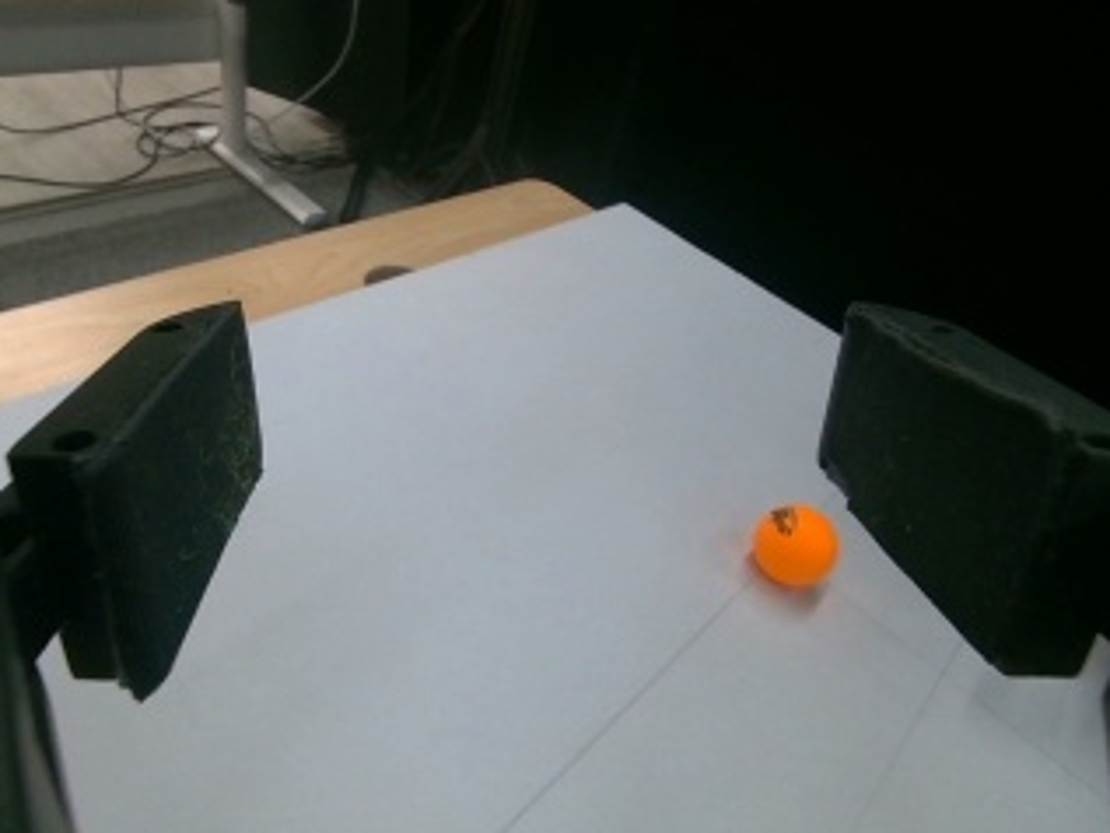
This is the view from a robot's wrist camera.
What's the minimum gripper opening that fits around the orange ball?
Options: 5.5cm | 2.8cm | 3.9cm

3.9cm

